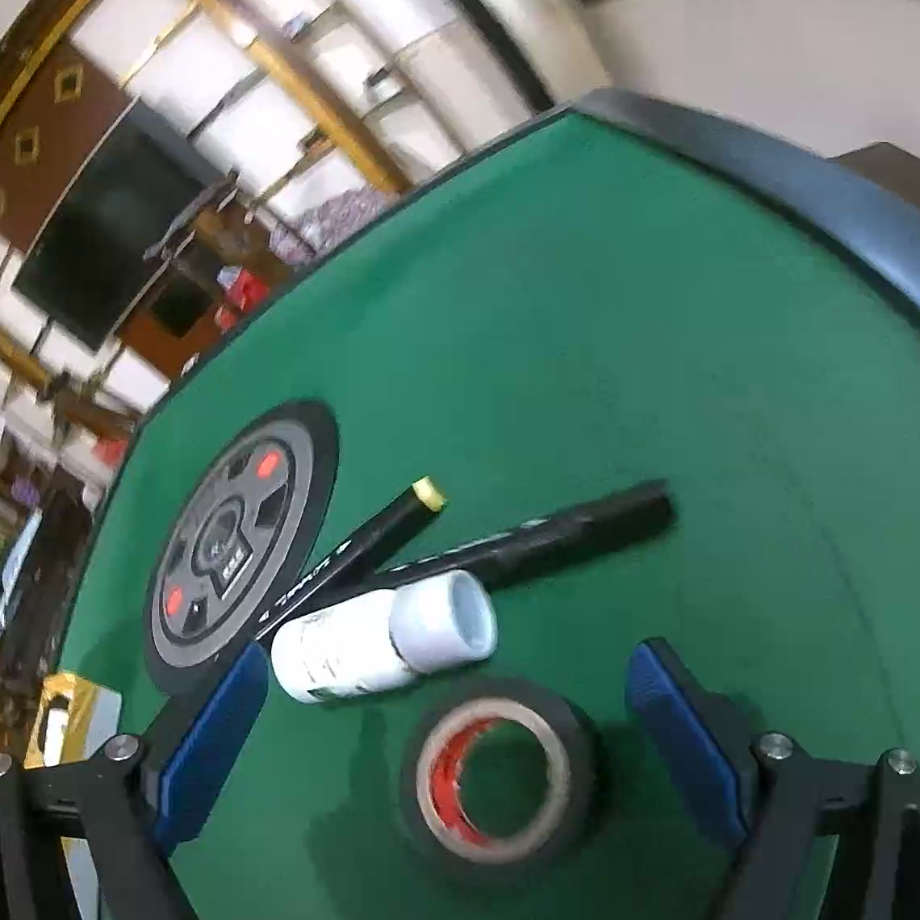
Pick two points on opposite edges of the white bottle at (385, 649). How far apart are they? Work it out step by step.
Real size: about 3.3 cm
Endpoints: (368, 592), (397, 687)
Apparent size = sqrt((397 - 368)^2 + (687 - 592)^2) = 99 px
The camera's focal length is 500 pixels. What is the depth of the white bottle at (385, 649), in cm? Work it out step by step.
Depth = focal length * real size / apparent size = 500 * 3.3 / 99 = 16.7 cm
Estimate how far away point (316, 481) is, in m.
0.28
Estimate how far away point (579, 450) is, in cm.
18.5
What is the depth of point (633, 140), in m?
0.31
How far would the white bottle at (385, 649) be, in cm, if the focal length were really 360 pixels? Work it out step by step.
Depth = focal length * real size / apparent size = 360 * 3.3 / 99 = 12.0 cm
